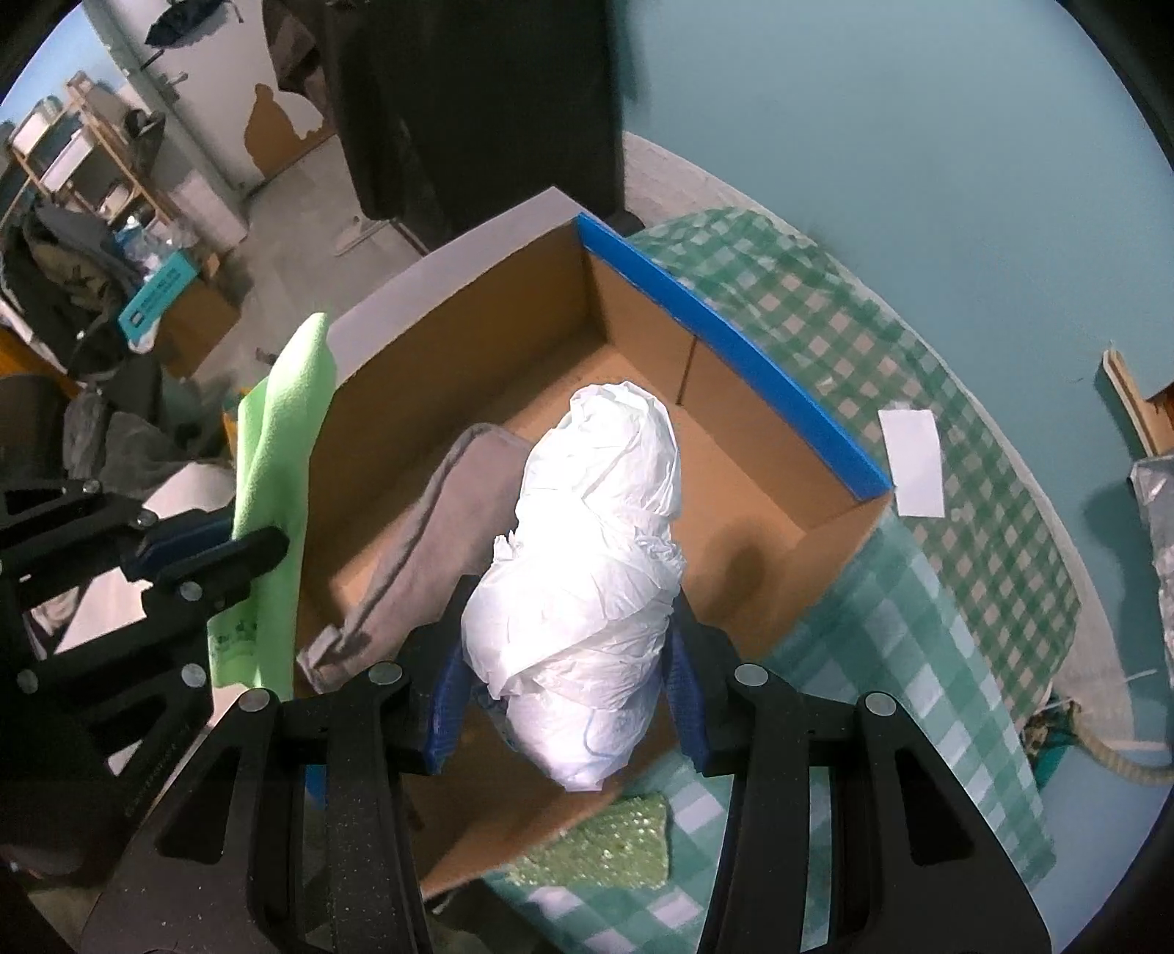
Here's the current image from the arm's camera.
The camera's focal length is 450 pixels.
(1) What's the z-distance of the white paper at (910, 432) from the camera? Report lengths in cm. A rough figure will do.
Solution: 59 cm
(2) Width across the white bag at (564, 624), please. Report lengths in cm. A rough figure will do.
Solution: 4 cm
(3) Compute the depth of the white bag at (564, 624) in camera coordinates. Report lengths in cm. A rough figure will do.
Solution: 8 cm
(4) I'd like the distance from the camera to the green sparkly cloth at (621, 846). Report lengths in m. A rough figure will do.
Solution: 0.21 m
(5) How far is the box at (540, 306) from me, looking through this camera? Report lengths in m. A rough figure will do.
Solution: 0.27 m
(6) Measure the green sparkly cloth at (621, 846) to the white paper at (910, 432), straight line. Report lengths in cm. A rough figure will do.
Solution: 72 cm
